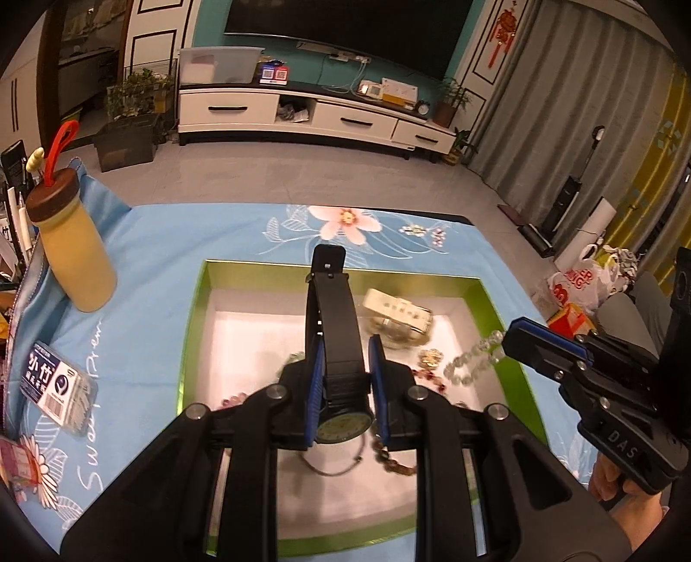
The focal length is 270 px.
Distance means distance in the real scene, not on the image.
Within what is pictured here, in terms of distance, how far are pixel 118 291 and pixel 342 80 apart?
6.405ft

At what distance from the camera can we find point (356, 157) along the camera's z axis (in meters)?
1.698

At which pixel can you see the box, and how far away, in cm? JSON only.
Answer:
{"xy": [197, 329], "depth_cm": 16.2}

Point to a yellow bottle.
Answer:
(76, 247)

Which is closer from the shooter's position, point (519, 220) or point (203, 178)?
point (203, 178)

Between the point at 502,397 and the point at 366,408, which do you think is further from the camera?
the point at 502,397

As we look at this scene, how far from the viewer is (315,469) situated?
0.164 metres

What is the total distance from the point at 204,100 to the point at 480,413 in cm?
167.1

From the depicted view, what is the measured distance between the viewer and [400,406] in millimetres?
74

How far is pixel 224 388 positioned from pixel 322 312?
136 mm

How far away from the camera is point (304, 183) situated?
1313 millimetres

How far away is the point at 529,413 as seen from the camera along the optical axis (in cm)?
17.3

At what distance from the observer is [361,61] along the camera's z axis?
1428 millimetres

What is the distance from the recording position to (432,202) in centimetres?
157.2

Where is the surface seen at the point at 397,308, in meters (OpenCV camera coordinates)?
(0.045, 0.029, 0.222)

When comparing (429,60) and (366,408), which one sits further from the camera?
(429,60)

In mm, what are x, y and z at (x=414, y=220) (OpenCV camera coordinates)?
(119, -93, 444)

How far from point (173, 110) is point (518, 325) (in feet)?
6.145

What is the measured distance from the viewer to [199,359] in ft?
0.538
